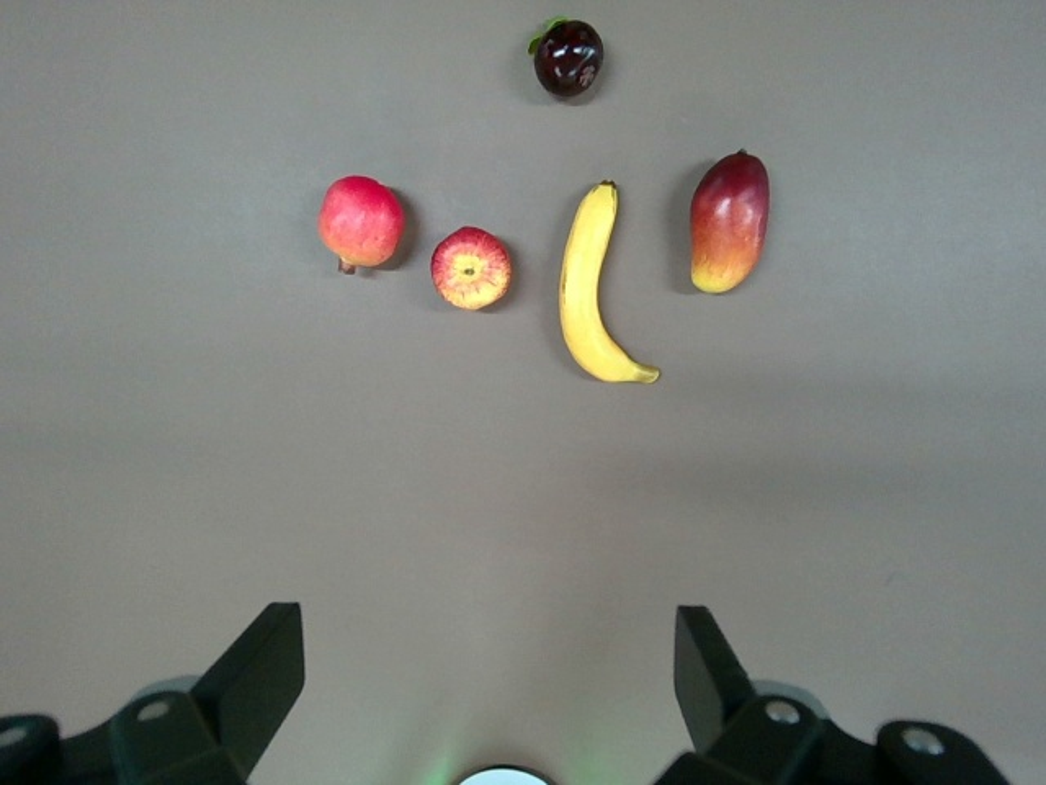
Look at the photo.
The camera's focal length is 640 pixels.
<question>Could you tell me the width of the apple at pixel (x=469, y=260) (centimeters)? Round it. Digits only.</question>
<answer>7</answer>
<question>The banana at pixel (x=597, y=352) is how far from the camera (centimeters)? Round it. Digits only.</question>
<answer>60</answer>
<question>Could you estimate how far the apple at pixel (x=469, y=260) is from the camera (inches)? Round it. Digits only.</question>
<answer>22</answer>
